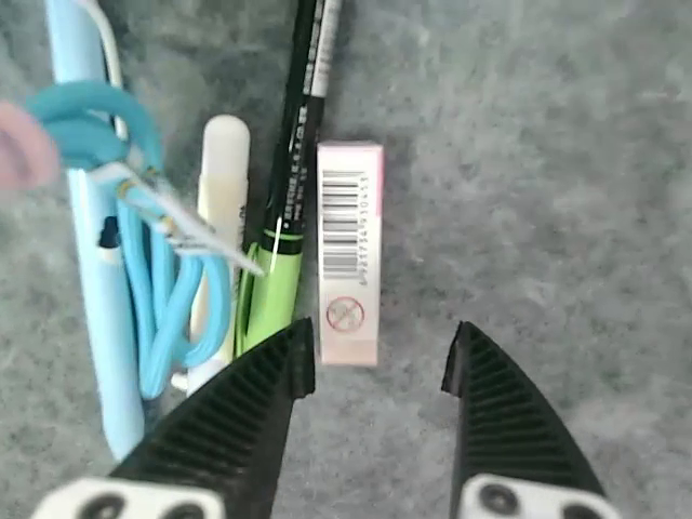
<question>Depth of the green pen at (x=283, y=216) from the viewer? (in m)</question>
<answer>0.125 metres.</answer>
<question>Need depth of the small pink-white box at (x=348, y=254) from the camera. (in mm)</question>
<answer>126 millimetres.</answer>
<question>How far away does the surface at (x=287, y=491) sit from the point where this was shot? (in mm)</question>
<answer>164 millimetres.</answer>
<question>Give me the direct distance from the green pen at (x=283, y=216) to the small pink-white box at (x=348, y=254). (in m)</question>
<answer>0.019 metres.</answer>
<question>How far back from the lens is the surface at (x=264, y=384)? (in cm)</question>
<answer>10.4 centimetres.</answer>
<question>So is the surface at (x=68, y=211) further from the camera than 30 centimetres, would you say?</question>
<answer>No.</answer>
